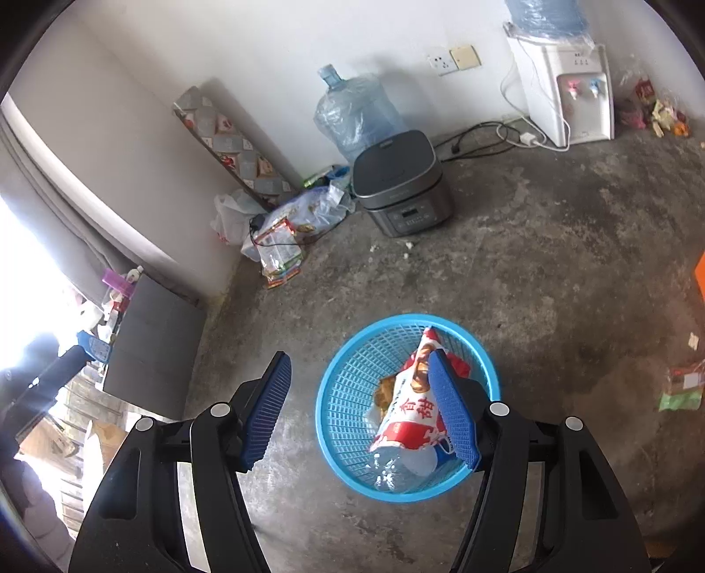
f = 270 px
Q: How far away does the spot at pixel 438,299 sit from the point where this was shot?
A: The depth is 649 mm.
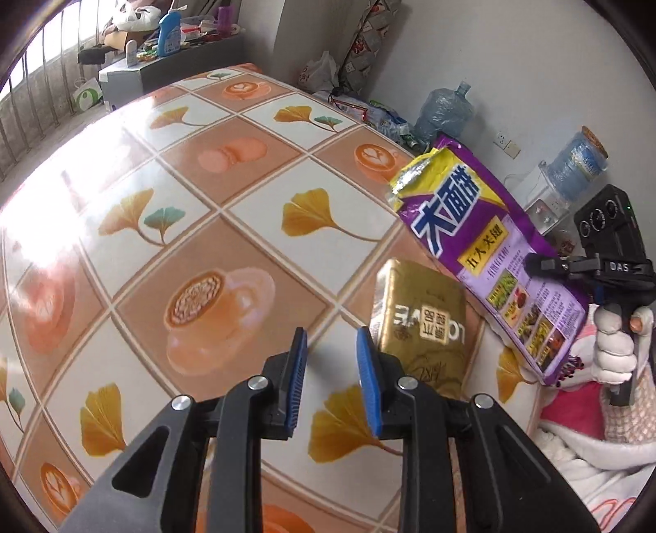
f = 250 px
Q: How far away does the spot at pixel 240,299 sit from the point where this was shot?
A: The depth is 134 mm.
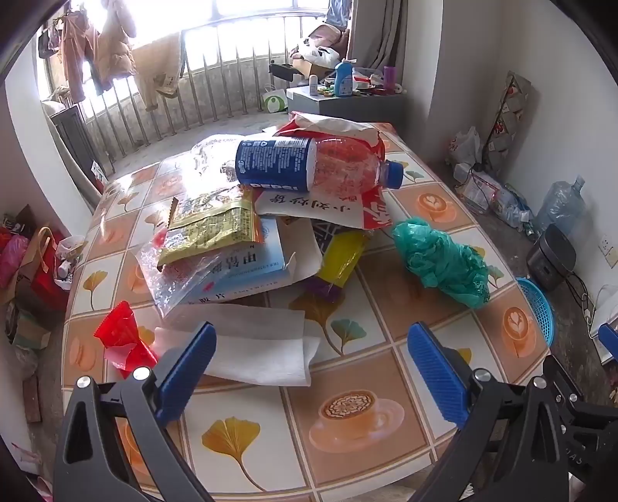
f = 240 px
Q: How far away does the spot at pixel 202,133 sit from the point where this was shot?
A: The depth is 1726 mm.
